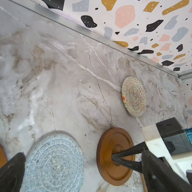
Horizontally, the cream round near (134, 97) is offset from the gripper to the right.
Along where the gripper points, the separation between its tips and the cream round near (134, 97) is 0.231 meters.
